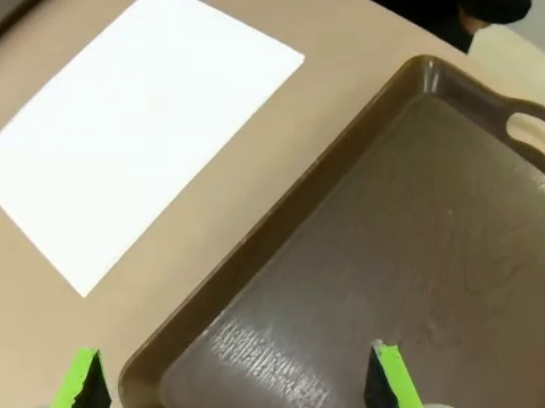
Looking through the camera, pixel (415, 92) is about 41 cm away.
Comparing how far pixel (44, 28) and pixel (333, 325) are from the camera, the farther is pixel (44, 28).
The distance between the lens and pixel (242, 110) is 43 cm.
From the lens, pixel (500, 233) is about 35 cm away.
